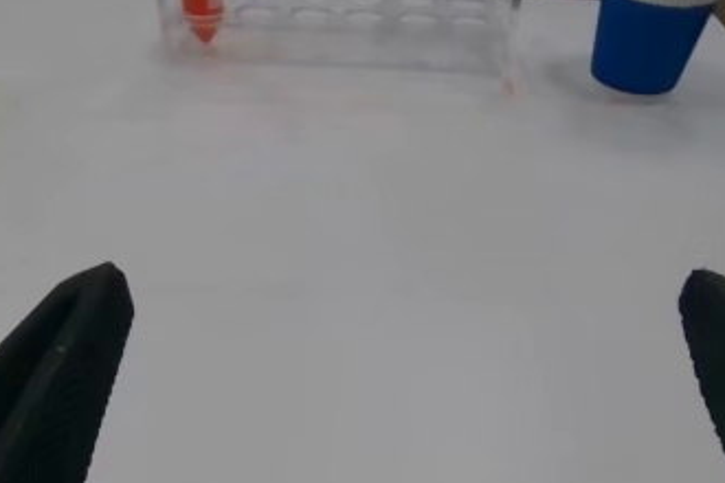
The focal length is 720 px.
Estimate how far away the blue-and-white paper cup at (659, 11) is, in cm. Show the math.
Actual span: about 6.5 cm
Edges: (600, 3), (706, 19)
Apparent span = sqrt((706 - 600)^2 + (19 - 3)^2) = 107 px
Distance = focal length * actual span / apparent span = 720 * 6.5 / 107 = 43.7 cm
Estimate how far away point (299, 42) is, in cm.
51.5
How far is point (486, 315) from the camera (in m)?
0.327
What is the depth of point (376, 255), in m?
0.355
